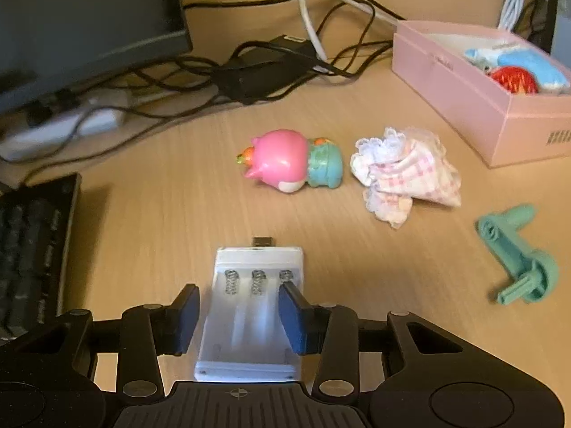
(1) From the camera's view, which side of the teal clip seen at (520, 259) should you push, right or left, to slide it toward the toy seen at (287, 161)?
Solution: Right.
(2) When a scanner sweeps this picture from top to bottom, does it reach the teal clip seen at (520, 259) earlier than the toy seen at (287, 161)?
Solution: No.
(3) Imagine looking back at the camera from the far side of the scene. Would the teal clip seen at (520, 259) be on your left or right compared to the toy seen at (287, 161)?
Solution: Left.
